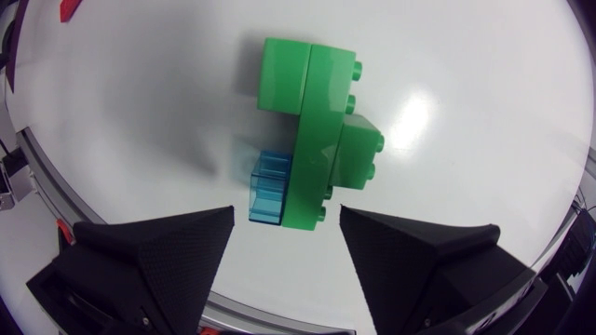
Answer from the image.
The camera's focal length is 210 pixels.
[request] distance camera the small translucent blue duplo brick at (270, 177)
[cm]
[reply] Approximately 10.6 cm.
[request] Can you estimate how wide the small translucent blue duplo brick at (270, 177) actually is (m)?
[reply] Approximately 0.018 m.
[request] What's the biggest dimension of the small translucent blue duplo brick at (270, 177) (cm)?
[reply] Approximately 3.8 cm.
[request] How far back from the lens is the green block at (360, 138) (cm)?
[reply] Approximately 9.0 cm.
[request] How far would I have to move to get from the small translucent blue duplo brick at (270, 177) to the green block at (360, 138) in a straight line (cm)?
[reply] Approximately 4.8 cm.
